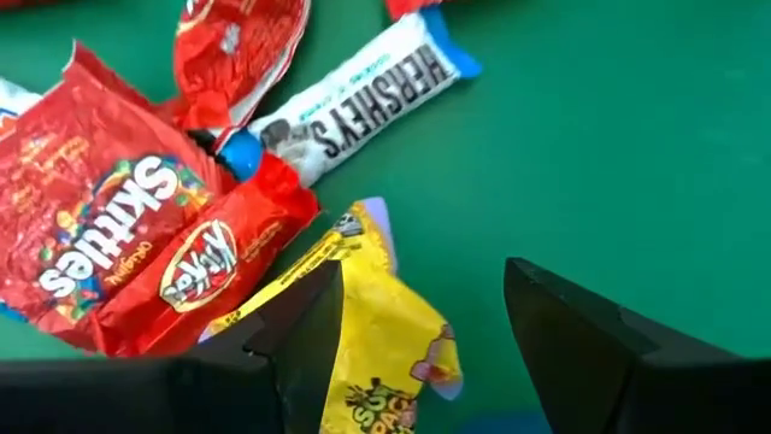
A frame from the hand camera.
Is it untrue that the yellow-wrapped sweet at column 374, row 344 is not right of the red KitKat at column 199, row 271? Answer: Yes
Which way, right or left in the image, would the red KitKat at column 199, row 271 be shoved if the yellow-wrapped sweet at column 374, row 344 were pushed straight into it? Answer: Left
